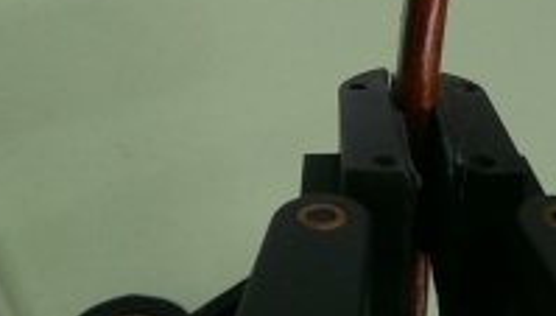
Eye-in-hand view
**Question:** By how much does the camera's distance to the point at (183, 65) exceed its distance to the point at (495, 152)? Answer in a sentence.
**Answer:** Depth-wise, the point at (183, 65) exceeds the point at (495, 152) by 10.1 centimeters.

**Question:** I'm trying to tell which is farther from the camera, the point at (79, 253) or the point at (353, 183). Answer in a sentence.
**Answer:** Between the point at (79, 253) and the point at (353, 183), the more distant from the lens is the point at (79, 253).

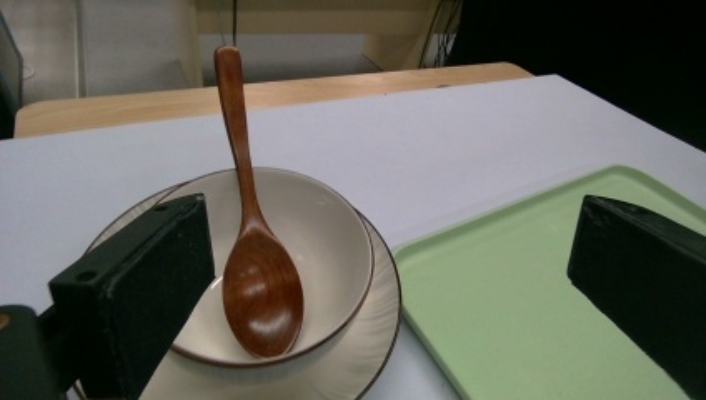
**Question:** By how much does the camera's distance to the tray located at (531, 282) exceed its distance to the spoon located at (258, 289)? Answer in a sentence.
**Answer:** Depth-wise, the tray located at (531, 282) exceeds the spoon located at (258, 289) by 9.5 centimeters.

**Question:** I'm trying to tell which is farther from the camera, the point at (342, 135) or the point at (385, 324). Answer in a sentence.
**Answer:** Between the point at (342, 135) and the point at (385, 324), the more distant from the lens is the point at (342, 135).

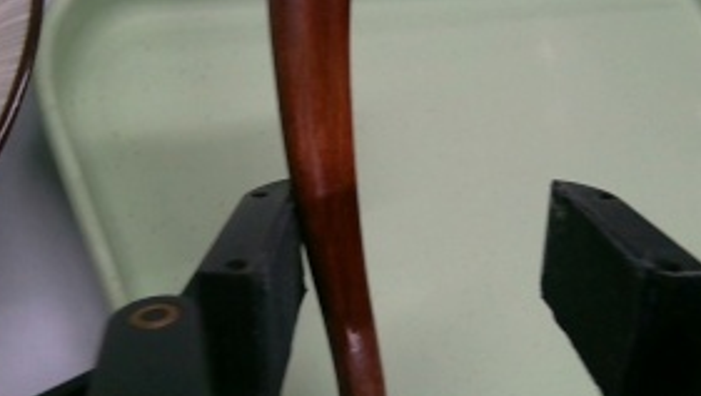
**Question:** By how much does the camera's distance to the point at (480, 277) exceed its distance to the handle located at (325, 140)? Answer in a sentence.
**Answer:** Depth-wise, the point at (480, 277) exceeds the handle located at (325, 140) by 8.2 centimeters.

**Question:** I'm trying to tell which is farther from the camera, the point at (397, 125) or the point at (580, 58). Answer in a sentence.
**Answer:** Between the point at (397, 125) and the point at (580, 58), the more distant from the lens is the point at (580, 58).

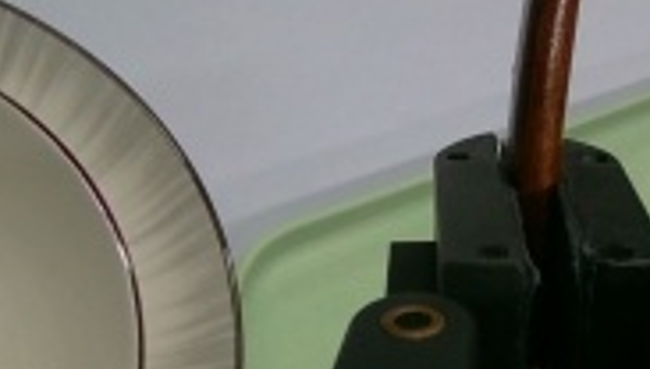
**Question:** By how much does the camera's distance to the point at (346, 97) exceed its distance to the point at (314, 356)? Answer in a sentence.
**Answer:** Depth-wise, the point at (346, 97) exceeds the point at (314, 356) by 4.3 centimeters.

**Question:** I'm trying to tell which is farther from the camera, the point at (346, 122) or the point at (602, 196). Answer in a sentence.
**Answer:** Between the point at (346, 122) and the point at (602, 196), the more distant from the lens is the point at (346, 122).

